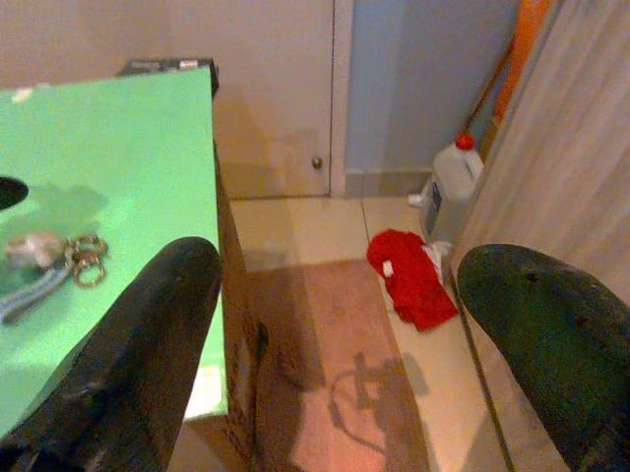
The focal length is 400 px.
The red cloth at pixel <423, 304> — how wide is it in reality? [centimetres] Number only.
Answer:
12.1
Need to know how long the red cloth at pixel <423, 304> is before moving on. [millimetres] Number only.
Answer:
257
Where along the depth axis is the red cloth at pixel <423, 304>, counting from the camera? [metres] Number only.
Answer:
0.896
